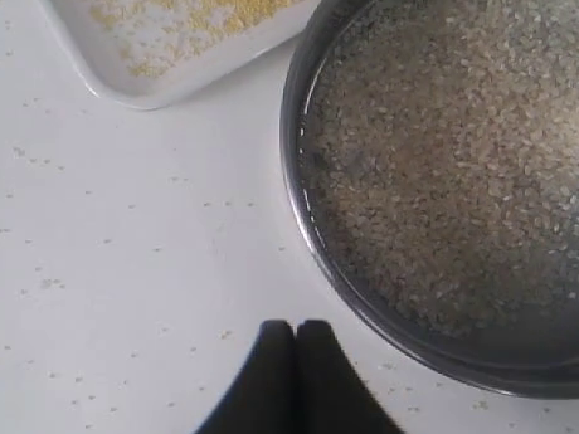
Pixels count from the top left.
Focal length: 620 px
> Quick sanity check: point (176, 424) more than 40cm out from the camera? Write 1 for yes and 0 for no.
0
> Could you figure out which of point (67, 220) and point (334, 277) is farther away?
Point (67, 220)
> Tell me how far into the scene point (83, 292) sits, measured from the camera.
27.9cm
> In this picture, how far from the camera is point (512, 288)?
27.6cm
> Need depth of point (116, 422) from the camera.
27.1cm
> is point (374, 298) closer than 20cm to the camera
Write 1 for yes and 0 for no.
0
